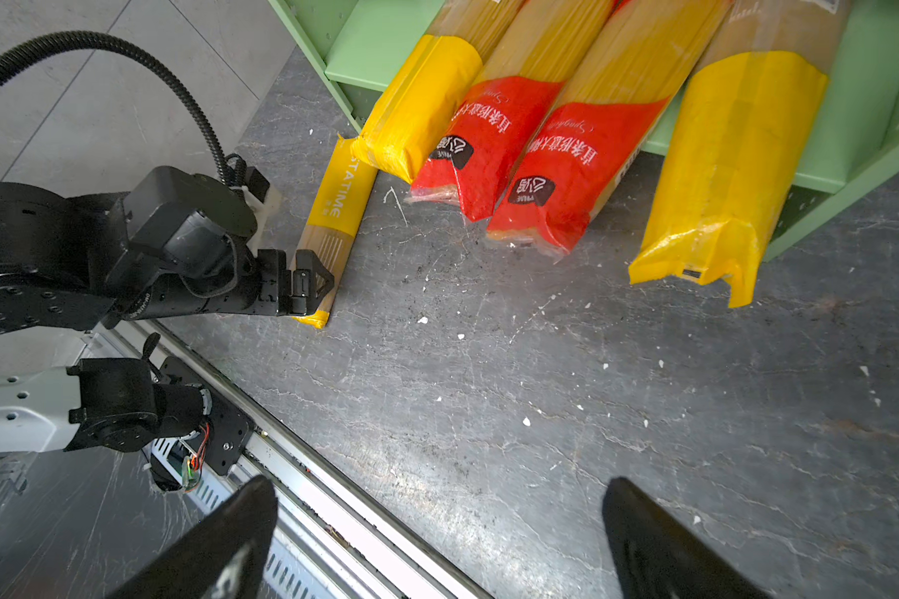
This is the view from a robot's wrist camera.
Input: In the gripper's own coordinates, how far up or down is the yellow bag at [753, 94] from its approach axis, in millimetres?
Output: Move the gripper 101 millimetres up.
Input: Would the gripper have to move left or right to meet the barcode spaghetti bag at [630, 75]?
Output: Right, judging by the image.
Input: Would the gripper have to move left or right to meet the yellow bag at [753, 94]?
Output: Right, judging by the image.
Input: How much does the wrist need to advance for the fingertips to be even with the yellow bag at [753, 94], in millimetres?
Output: 186 millimetres forward.
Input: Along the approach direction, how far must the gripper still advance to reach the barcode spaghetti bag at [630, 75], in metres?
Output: Close to 0.227 metres.
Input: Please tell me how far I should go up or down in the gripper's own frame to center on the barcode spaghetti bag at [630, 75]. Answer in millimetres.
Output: The gripper should go 115 millimetres up.
